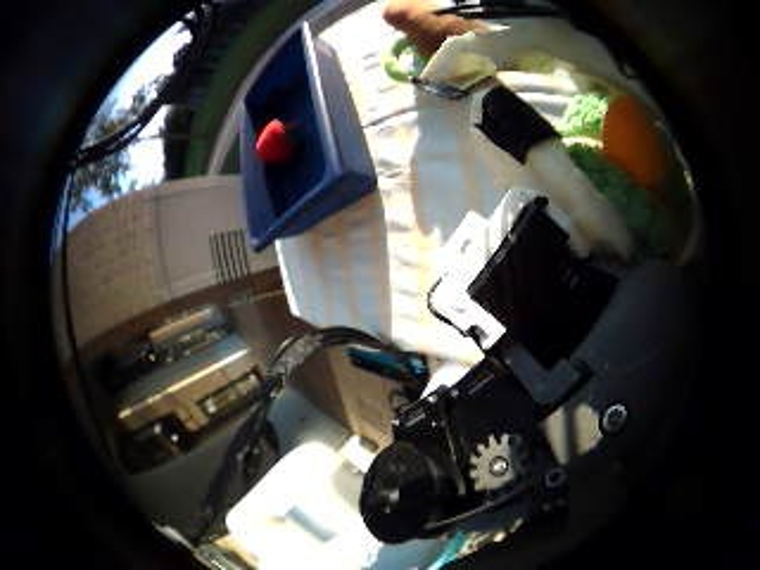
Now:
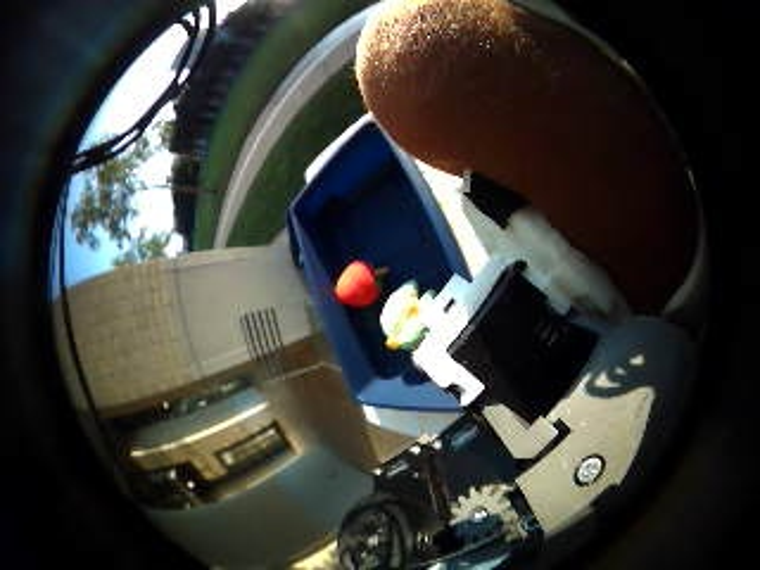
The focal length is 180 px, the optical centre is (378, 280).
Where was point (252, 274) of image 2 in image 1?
[227, 201]
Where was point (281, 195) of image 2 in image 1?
hidden
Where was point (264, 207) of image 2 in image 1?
hidden
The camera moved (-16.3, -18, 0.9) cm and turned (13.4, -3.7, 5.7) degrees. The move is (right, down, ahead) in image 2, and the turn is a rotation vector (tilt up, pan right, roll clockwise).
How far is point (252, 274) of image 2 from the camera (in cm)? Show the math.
Match in image 1: (227, 201)
Lens distortion: too large to triangulate
Estimated depth ≈ 119.5 cm
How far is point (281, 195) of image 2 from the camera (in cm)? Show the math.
Match in image 1: hidden, so can't triangulate
Estimated depth ≈ 202.5 cm
